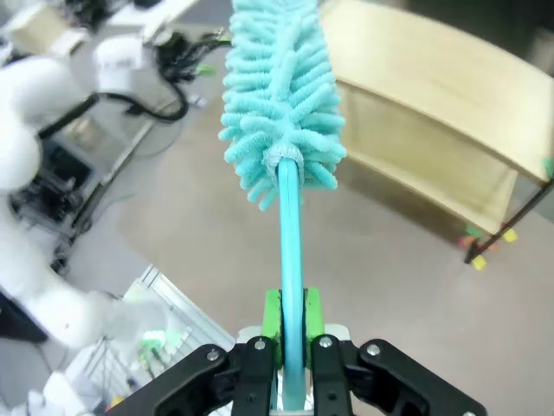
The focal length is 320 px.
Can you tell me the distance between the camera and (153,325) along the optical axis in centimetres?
73.8

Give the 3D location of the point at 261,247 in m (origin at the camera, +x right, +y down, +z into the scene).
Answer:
(-0.011, 0.067, 0.693)

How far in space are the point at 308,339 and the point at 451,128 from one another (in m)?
0.294

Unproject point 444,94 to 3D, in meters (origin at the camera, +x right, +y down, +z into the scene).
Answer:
(0.204, -0.141, 0.304)

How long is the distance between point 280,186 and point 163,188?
0.778 m

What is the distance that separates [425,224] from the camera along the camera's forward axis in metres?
0.582

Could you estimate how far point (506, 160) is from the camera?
261 millimetres

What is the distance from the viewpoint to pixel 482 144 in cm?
27.5

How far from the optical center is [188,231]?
2.556 feet

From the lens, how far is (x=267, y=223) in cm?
70.9

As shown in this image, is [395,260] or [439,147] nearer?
[439,147]

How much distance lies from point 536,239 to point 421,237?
26.4cm

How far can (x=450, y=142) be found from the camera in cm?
45.5

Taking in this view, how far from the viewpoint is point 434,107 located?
0.303m

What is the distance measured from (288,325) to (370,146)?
45.1 centimetres

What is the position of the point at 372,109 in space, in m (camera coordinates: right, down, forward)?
(0.191, -0.194, 0.528)

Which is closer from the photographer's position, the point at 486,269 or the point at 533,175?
the point at 533,175

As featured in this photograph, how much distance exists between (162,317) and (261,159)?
28.35 inches

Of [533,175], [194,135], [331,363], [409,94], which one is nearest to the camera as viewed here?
[331,363]

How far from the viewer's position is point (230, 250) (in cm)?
71.9

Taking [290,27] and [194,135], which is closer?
[290,27]

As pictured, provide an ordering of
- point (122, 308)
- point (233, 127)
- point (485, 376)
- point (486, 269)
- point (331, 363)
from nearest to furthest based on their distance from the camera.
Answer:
point (331, 363), point (233, 127), point (485, 376), point (486, 269), point (122, 308)

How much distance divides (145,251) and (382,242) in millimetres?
595
